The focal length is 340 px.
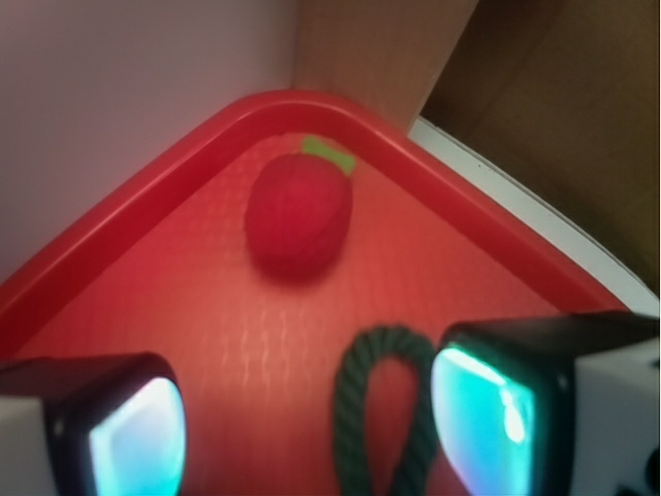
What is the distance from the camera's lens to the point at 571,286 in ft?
0.52

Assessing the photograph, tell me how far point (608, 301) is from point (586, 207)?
0.226ft

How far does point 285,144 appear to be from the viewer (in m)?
0.18

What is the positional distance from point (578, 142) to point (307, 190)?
16.5 cm

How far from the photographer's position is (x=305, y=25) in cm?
16.6

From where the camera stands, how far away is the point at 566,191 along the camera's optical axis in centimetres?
19.8

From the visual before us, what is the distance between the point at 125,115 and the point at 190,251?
62mm

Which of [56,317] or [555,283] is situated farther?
[555,283]

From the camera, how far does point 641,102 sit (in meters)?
0.15

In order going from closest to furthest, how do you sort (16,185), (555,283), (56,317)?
(16,185) → (56,317) → (555,283)

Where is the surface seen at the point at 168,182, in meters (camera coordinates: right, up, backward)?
(-0.066, 0.032, -0.153)

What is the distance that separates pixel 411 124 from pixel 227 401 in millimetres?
156

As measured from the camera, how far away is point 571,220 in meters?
0.20

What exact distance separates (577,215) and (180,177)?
229mm

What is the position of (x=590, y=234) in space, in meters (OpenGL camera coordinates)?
(0.170, 0.012, -0.198)

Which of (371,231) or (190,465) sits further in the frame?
(371,231)

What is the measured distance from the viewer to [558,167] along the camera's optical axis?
0.641 ft

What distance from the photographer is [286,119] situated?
7.16 inches

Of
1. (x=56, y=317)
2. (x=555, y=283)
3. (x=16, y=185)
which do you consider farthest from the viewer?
(x=555, y=283)

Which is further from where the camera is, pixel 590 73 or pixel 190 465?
pixel 590 73

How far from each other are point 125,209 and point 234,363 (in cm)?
8.0

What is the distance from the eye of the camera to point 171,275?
0.488 feet

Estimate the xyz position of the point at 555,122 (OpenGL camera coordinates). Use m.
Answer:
(0.136, 0.073, -0.181)
